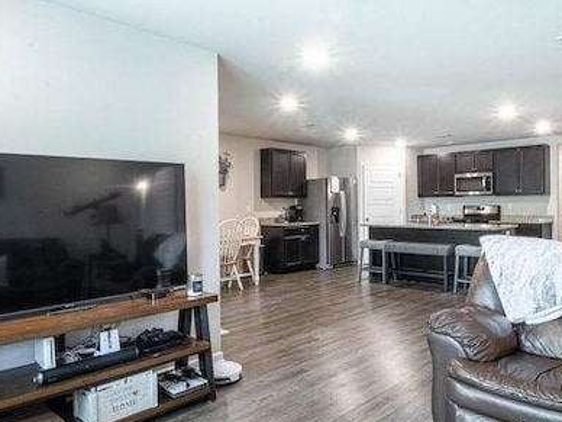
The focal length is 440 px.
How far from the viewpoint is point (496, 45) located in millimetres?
3165

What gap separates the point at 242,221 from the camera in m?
7.20

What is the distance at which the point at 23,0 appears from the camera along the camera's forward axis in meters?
2.67

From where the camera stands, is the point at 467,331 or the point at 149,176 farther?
the point at 149,176

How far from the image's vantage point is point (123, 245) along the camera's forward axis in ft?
9.06

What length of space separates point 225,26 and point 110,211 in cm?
138

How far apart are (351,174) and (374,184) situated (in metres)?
0.52

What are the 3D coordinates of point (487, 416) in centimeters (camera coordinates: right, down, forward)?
(90, 90, 183)

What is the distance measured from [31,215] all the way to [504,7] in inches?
114

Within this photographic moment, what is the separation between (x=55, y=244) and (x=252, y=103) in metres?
3.20

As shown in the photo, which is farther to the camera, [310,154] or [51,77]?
[310,154]

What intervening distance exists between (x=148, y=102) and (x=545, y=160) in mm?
6676

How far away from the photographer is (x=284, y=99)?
4.99 metres

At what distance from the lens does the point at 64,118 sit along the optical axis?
110 inches

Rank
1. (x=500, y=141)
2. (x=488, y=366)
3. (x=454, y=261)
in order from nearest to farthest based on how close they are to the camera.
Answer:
(x=488, y=366), (x=454, y=261), (x=500, y=141)

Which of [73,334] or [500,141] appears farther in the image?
[500,141]

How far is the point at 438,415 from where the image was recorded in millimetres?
2099

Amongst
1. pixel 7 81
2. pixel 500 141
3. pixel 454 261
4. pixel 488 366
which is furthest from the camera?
pixel 500 141

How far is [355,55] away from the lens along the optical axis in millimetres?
3489

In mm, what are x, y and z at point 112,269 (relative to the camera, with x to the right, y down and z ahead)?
(-956, 337, 2721)

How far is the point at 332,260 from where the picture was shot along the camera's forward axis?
27.4 feet

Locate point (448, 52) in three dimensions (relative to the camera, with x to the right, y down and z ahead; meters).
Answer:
(1.32, -1.24, 3.37)

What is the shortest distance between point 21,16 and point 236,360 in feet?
8.68
